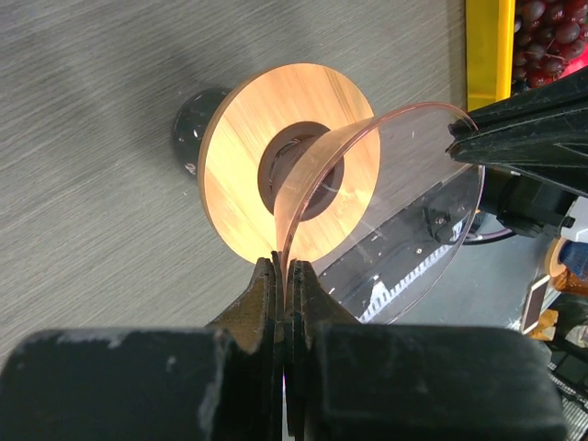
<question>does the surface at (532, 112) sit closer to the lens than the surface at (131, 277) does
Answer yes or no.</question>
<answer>yes</answer>
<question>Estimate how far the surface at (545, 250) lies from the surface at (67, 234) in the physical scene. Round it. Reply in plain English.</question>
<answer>~0.90 m</answer>
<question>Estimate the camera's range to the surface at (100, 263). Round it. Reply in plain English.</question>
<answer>Roughly 0.30 m.</answer>
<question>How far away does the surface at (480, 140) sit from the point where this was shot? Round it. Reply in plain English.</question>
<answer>0.15 m, roughly.</answer>
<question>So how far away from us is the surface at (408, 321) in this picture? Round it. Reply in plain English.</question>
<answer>The depth is 0.59 m.</answer>
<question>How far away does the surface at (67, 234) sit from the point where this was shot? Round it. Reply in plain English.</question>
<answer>The camera is 0.28 m from the surface at (67, 234).</answer>
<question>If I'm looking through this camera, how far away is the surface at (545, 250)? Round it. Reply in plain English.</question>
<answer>0.79 m, roughly.</answer>
